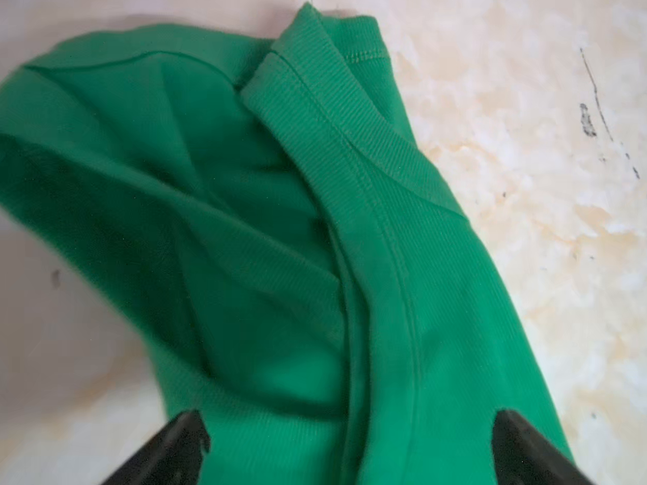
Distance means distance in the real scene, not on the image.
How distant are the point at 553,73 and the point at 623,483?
0.729ft

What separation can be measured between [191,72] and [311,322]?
0.106m

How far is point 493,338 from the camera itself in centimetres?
15.6

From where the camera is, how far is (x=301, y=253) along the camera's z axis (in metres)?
0.154

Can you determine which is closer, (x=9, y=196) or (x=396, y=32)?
(x=9, y=196)

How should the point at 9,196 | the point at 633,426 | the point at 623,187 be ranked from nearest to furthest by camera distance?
the point at 9,196, the point at 633,426, the point at 623,187

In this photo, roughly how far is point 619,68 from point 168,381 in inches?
12.68

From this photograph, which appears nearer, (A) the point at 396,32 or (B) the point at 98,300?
(B) the point at 98,300

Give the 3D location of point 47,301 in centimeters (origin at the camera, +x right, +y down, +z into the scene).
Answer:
(-10.5, 2.1, 14.0)

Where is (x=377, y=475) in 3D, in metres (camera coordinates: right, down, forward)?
(0.022, 0.086, 0.140)

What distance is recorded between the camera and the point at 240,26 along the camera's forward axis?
0.175 meters

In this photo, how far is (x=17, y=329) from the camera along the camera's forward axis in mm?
137

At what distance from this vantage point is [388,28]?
193mm

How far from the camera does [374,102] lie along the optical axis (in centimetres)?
17.0

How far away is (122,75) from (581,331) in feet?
0.803

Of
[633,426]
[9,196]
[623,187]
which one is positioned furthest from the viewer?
[623,187]

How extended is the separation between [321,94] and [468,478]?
16.8 cm

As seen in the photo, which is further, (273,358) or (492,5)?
(492,5)

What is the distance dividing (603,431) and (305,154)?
203 millimetres

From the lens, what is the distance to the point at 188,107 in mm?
144

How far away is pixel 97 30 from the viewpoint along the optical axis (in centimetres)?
16.1

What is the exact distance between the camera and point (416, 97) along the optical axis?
0.621ft

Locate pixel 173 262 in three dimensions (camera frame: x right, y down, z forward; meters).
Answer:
(-0.060, 0.007, 0.145)
